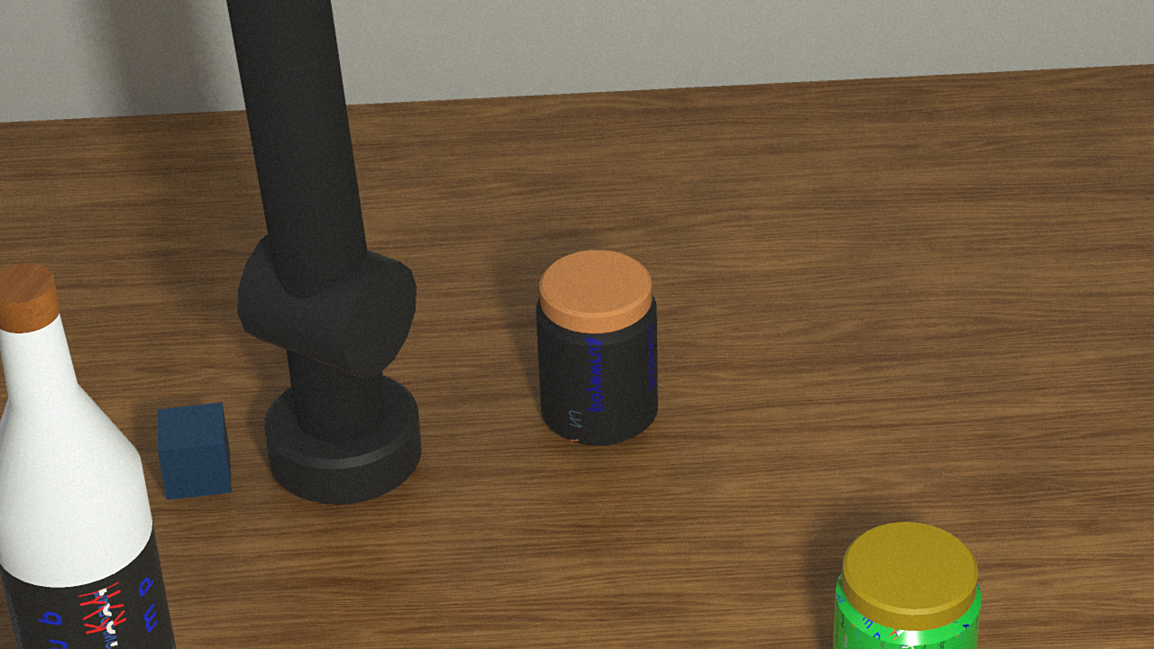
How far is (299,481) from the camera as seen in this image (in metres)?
1.401

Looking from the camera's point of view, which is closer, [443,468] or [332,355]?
[332,355]

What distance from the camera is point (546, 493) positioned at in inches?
55.58

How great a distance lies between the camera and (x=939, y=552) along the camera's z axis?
1.221m

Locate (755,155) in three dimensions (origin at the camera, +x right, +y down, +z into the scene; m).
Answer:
(0.124, -0.117, 1.683)

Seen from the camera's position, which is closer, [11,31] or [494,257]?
[494,257]

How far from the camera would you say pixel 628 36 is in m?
1.727

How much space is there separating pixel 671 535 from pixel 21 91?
64.0 cm

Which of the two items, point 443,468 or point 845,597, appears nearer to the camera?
point 845,597

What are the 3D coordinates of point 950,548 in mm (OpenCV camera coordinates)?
(188, 113, 1223)

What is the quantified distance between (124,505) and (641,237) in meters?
0.555

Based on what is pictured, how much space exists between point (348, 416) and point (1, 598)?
21.8 centimetres

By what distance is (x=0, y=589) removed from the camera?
1.362 metres

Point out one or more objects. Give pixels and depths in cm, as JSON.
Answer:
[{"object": "cube", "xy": [194, 451], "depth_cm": 139.8}]

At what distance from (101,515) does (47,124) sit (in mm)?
676

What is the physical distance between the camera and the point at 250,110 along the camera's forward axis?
1.268 meters

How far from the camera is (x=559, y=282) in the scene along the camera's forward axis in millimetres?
1405

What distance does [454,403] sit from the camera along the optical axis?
58.25 inches
